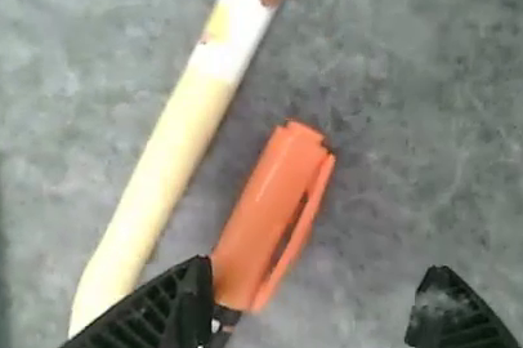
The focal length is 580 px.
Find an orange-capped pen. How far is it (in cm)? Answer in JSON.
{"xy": [276, 210], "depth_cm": 12.4}
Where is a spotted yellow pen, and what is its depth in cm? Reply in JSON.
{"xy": [205, 79], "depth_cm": 12.3}
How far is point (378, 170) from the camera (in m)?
0.130
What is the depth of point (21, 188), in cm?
13.6
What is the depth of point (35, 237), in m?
0.137
